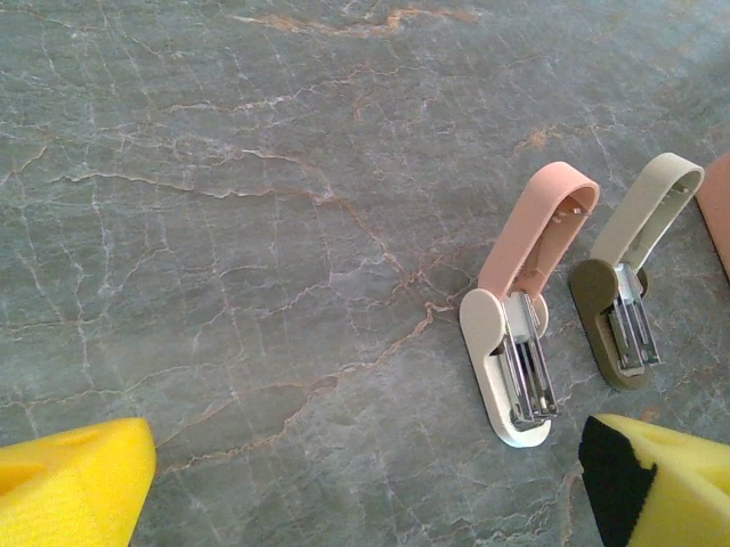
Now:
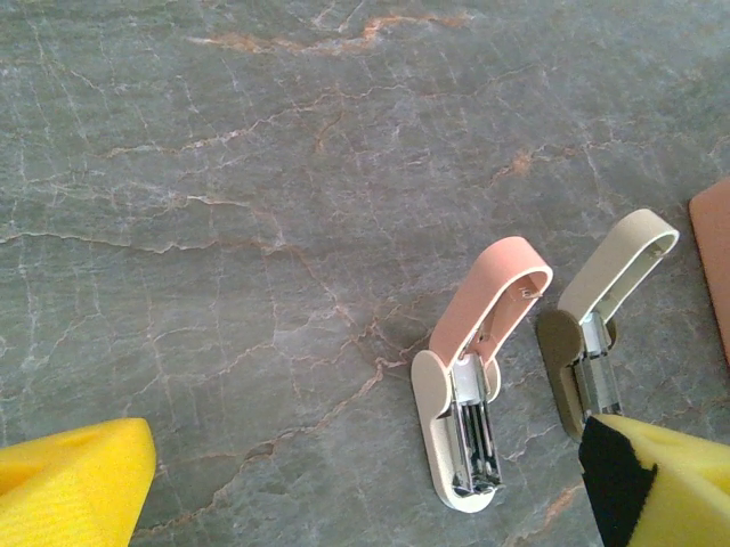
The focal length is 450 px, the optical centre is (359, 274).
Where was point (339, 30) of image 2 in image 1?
[365, 17]
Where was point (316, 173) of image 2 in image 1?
[356, 136]
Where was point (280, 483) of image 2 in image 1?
[345, 415]
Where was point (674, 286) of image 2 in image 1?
[688, 253]
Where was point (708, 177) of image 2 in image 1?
[705, 159]
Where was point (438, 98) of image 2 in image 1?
[458, 79]
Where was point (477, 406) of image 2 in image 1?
[526, 343]
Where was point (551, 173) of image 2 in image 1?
[565, 149]
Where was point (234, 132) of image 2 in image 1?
[280, 97]
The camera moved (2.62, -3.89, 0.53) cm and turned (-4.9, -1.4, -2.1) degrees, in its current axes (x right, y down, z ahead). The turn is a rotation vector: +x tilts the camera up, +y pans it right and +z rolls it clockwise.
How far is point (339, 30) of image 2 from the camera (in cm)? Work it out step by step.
Match in image 1: (365, 17)
Lens distortion: small
Corrected for the turn = (365, 17) rotated by (4.9, 1.4, 2.1) degrees = (387, -36)
Shift in y = -36 - 30 = -66 px
Pixels from centre = -36 - 274 = -310 px
Depth = (focal length · move down - pixels from centre · move ahead) / shift = (450 · (-3.89) - (-310) · 0.53) / (-66) = (-1750.5 - (-164.3)) / (-66) = -1586.2 / (-66) = 24.0 cm
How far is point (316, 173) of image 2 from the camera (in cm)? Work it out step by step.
Match in image 1: (356, 136)
Lens distortion: small
Corrected for the turn = (356, 136) rotated by (4.9, 1.4, 2.1) degrees = (373, 93)
Shift in y = 93 - 173 = -80 px
Pixels from centre = 93 - 274 = -181 px
Depth = (focal length · move down - pixels from centre · move ahead) / shift = (450 · (-3.89) - (-181) · 0.53) / (-80) = (-1750.5 - (-95.93)) / (-80) = -1654.57 / (-80) = 20.7 cm
